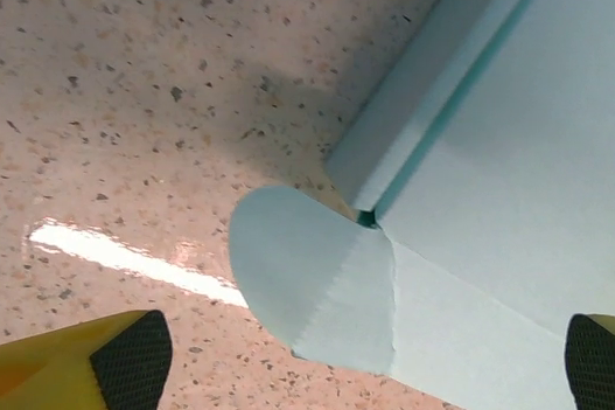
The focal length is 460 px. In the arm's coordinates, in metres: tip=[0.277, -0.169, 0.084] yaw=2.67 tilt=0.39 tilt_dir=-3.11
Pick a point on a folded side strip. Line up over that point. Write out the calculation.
Folded side strip: pixel (454, 76)
Going straight down, the gripper lands at: (296, 209)
Offset right in the picture ≈ 0.037 m
Offset up in the picture ≈ 0.048 m
Picture right, in the arm's axes = (cos(yaw), sin(yaw)) = (cos(2.67), sin(2.67)) = (-0.891, 0.454)
Picture up, in the arm's axes = (-sin(yaw), cos(yaw)) = (-0.454, -0.891)
Move = offset right * picture right + offset up * picture up = 0.037 * (-0.891, 0.454) + 0.048 * (-0.454, -0.891) = (-0.055, -0.026) m
New position = tip + move = (0.277, -0.169) + (-0.055, -0.026) = (0.222, -0.195) m
Length of the move = sqrt((-0.055)^2 + (-0.026)^2) = 0.061 m
Lined up before moving (within 0.02 m)? 0.061 >= 0.02, so no
